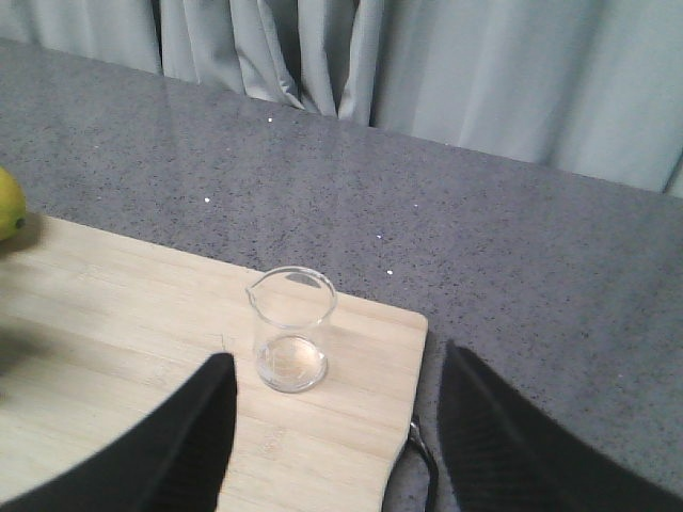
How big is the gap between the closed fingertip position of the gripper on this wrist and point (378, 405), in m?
0.20

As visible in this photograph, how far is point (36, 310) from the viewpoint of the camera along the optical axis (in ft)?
1.11

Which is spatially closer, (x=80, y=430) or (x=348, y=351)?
(x=80, y=430)

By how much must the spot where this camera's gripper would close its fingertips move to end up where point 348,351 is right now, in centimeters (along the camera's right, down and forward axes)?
(0.1, 3.8, 22.2)

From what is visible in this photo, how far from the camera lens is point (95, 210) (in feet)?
1.50

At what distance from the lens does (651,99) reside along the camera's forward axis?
543 mm

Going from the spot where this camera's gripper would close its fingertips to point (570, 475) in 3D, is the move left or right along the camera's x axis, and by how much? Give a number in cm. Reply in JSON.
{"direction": "right", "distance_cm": 2.8}

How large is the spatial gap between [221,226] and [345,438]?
23.4 cm

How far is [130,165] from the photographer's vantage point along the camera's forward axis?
0.52 metres

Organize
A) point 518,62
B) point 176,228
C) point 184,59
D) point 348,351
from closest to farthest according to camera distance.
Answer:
point 348,351 → point 176,228 → point 518,62 → point 184,59

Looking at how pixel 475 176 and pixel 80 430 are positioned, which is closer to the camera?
pixel 80 430

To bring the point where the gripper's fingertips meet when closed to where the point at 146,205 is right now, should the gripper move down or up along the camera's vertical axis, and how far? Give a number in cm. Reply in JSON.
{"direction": "up", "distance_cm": 6.7}

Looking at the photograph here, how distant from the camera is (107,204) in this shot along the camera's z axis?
0.47 m

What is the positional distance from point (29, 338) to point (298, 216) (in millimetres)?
235

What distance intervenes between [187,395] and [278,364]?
23.6 cm

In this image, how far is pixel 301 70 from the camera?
63.7cm

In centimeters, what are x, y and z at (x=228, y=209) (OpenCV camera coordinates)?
(-10.7, -3.2, 47.8)

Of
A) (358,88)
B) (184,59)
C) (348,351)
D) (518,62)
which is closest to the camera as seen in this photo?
(348,351)

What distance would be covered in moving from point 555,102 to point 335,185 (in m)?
0.26

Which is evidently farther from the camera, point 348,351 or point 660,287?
point 660,287

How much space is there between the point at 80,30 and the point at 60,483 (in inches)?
30.65

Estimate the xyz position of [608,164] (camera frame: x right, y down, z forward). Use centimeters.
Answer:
(29.9, -9.0, 59.8)

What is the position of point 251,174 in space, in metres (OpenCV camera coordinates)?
(-0.095, -0.071, 0.530)

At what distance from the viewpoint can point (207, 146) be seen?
563mm

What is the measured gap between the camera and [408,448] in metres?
0.31

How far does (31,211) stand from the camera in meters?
0.41

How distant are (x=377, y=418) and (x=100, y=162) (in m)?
0.38
